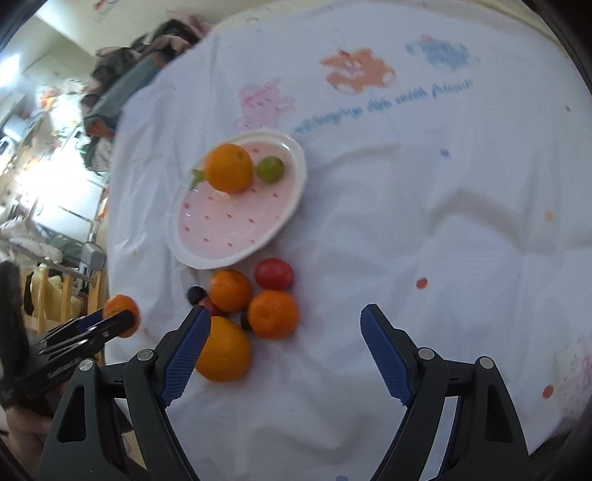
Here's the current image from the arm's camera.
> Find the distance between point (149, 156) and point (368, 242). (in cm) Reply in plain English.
The actual distance between point (149, 156) and point (368, 242) is close to 46 cm.
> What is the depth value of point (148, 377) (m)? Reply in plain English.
The depth of point (148, 377) is 0.06 m.
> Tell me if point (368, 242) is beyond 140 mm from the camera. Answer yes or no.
yes
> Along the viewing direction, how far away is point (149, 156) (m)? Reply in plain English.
The estimated depth of point (149, 156) from the camera is 0.40 m.
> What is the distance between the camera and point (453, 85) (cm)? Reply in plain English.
The distance between the lens and point (453, 85) is 20 cm.
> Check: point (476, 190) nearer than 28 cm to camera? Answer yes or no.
yes
